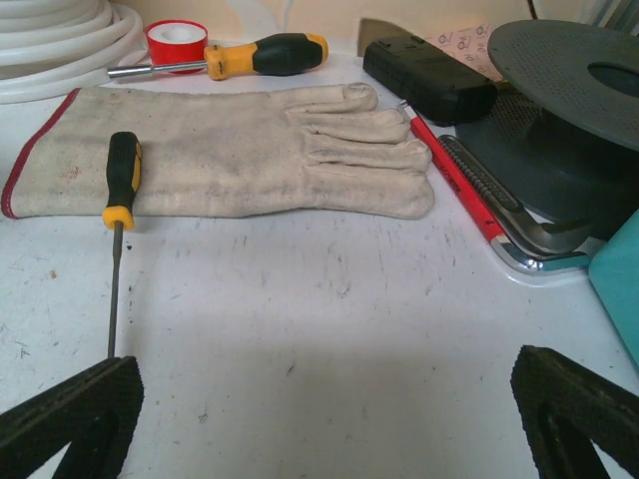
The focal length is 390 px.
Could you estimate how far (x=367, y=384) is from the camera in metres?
0.172

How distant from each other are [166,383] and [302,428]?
60 mm

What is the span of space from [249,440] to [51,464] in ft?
0.230

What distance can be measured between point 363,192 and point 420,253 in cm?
4.9

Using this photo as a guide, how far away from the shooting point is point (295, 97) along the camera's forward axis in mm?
292

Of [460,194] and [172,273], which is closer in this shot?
[172,273]

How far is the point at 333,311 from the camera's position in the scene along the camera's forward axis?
0.638ft

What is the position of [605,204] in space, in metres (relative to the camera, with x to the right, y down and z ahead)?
(0.204, -0.024, 0.271)

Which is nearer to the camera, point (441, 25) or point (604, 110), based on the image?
point (604, 110)

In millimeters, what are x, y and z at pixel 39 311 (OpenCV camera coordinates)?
(-127, 34, 175)

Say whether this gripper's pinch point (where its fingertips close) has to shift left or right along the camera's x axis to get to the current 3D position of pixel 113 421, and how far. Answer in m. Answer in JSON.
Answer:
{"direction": "left", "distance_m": 0.046}

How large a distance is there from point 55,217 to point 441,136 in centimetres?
26.5

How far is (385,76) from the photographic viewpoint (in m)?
0.345

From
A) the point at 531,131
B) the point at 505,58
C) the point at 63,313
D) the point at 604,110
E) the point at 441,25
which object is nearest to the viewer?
the point at 63,313

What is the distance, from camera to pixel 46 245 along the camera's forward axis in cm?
19.9

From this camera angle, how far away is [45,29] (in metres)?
0.273

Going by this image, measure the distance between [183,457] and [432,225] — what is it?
183 mm

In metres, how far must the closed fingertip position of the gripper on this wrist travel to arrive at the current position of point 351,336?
0.094

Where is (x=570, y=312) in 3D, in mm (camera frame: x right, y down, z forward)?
(140, 41, 212)

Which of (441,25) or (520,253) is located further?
(441,25)

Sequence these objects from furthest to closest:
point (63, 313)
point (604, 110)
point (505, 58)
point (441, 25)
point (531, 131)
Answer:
point (441, 25), point (531, 131), point (505, 58), point (604, 110), point (63, 313)

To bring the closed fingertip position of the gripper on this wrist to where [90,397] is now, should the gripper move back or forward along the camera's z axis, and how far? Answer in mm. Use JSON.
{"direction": "back", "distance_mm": 19}

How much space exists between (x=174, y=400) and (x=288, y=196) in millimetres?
116

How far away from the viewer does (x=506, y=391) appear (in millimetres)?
177

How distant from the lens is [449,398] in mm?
172

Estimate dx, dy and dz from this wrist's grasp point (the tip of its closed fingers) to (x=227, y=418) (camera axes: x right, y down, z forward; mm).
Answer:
(-37, 40, 60)

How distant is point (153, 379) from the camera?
0.162 meters
